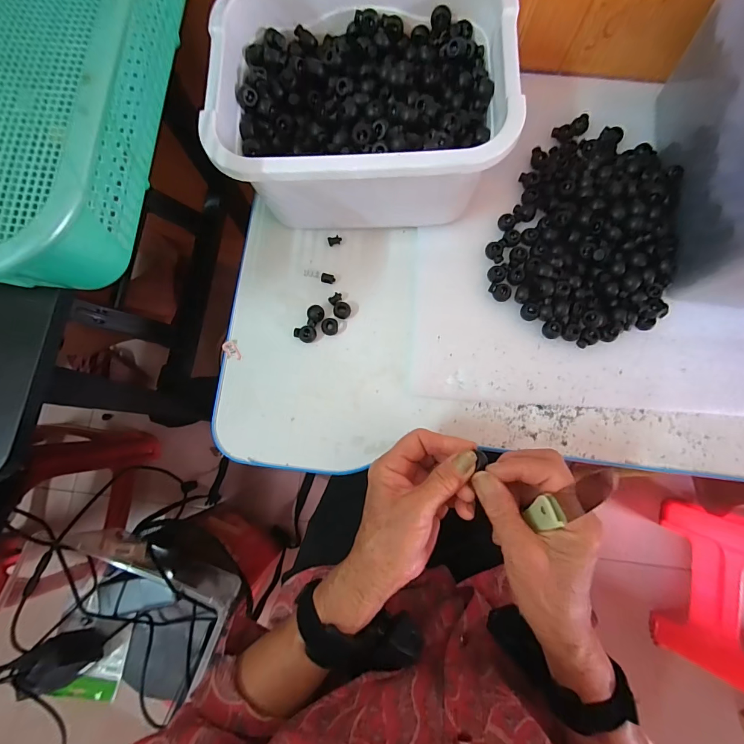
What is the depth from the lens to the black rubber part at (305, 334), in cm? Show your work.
Edge pixels: (293, 334), (317, 334)
Real size parallel to the image plane ≈ 2.4 cm
Size in pixels = 317 - 293 = 24 px
Focal length ≈ 370 px
Distance = focal length × real size / size in pixels = 370 × 2.4 / 24 = 37.0 cm
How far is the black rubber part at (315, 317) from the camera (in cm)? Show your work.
Edge pixels: (315, 304), (315, 327)
Real size parallel to the image plane ≈ 2.3 cm
Size in pixels = 327 - 304 = 23 px
Distance = focal length × real size / size in pixels = 370 × 2.3 / 23 = 37.0 cm
